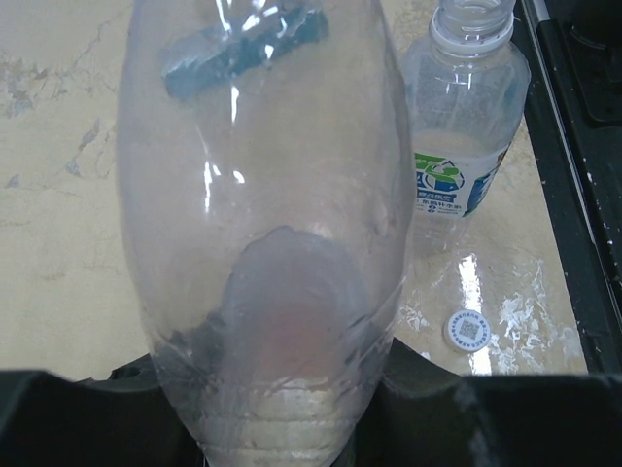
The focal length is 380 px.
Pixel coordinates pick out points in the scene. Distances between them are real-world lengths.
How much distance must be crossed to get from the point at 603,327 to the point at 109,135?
485 millimetres

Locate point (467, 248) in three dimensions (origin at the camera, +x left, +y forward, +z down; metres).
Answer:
(-0.120, 0.300, 0.010)

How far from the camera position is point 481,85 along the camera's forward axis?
16.1cm

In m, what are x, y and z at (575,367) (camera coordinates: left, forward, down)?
(-0.177, 0.256, 0.089)

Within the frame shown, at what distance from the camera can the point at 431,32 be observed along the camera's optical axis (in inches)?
5.98

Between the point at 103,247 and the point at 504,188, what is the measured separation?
1.197 ft

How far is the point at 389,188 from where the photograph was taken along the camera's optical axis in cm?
32.2

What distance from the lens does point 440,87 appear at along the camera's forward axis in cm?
16.5

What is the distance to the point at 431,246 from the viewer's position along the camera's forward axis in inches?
11.65

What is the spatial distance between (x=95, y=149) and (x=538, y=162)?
0.437m

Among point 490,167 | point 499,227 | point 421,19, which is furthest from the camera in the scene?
point 421,19

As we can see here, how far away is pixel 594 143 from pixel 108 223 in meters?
0.441

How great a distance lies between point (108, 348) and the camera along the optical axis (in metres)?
0.317

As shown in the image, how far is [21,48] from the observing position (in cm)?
49.5

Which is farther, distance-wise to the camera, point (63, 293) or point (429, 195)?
point (63, 293)

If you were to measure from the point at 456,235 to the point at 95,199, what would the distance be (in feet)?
1.127

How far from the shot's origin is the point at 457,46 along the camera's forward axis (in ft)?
0.481

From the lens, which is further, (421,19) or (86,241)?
(421,19)

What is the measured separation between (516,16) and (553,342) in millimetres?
327

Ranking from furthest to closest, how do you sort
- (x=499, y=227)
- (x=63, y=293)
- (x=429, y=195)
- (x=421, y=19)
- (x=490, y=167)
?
(x=421, y=19) > (x=63, y=293) > (x=499, y=227) > (x=429, y=195) > (x=490, y=167)

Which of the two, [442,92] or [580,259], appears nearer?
[442,92]

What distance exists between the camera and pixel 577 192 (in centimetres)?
30.3

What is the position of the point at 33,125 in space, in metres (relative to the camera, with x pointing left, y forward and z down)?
(0.330, 0.436, -0.128)
